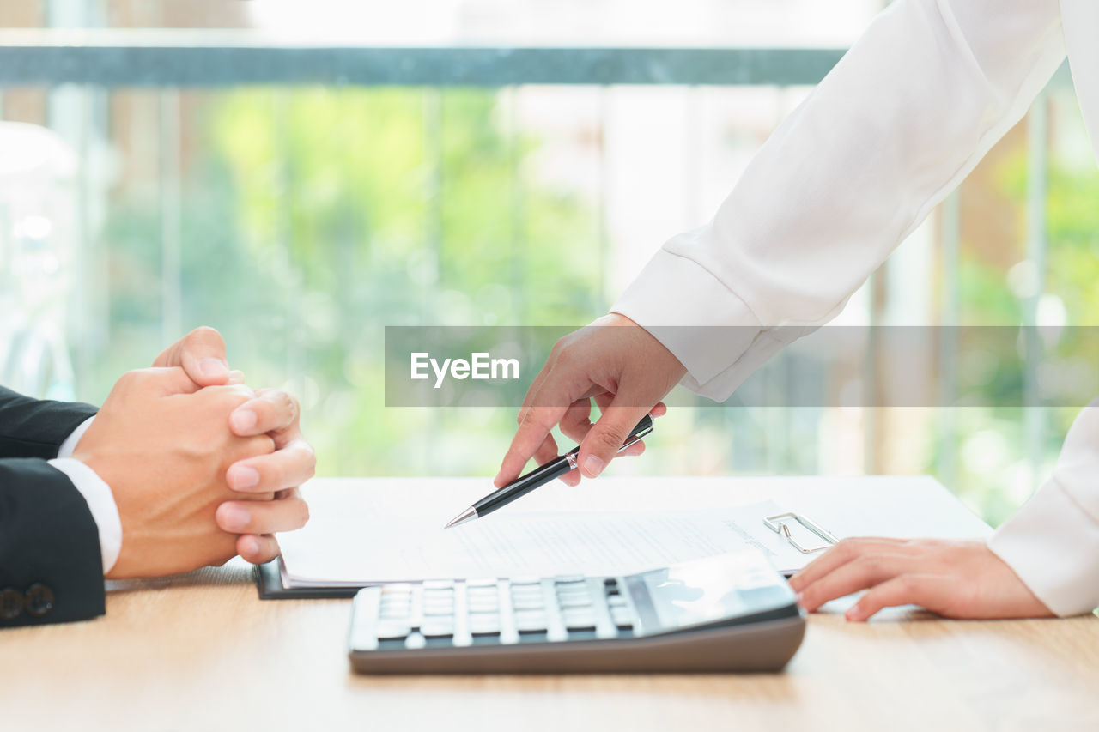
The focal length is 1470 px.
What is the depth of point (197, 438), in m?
0.682
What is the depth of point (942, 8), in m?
0.773
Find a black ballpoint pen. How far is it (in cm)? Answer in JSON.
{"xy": [538, 478], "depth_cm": 73.9}
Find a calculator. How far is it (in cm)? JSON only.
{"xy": [583, 622], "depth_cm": 57.9}
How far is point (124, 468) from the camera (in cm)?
66.3
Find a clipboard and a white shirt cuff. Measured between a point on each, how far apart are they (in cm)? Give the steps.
Clipboard: pixel (710, 498), depth: about 82.9 cm
White shirt cuff: pixel (699, 323), depth: about 78.1 cm
Difference in the image plane: about 9.8 cm
Depth difference = 82.9 - 78.1 = 4.8 cm
Straight-line distance = sqrt(difference in the image plane^2 + depth difference^2) = sqrt(9.8^2 + 4.8^2) = 10.9 cm
